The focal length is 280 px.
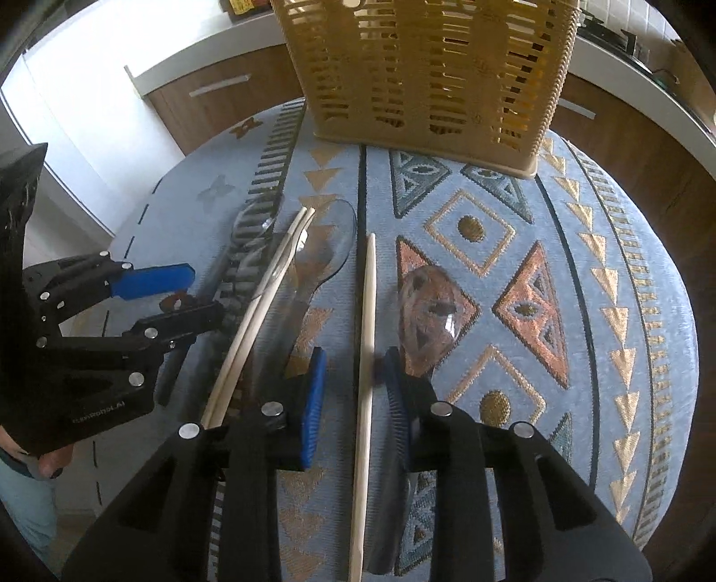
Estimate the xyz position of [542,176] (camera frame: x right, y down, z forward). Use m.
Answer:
(0.140, -0.088, 0.161)

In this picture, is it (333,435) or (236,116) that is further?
(236,116)

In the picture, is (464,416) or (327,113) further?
(327,113)

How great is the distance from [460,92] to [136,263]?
0.287 m

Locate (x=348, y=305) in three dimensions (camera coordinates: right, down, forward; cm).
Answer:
(-0.4, 0.7, 14.4)

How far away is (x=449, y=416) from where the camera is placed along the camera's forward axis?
7.2 cm

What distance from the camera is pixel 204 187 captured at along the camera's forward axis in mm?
210

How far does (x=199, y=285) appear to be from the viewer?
16.6cm

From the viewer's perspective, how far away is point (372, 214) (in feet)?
0.543

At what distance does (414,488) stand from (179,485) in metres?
0.102

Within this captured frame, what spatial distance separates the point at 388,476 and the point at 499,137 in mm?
208

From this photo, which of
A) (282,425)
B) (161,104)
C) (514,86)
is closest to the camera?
(282,425)

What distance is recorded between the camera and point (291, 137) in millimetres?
217

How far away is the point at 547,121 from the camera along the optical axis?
0.115 meters

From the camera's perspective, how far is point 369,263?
0.489 ft

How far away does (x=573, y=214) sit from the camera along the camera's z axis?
0.475 feet

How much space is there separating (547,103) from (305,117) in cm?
21.4

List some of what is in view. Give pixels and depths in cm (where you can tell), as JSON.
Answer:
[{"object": "single chopstick", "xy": [365, 358], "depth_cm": 13.1}, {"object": "patterned table", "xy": [582, 403]}, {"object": "slatted utensil basket", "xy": [425, 76], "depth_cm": 12.5}]
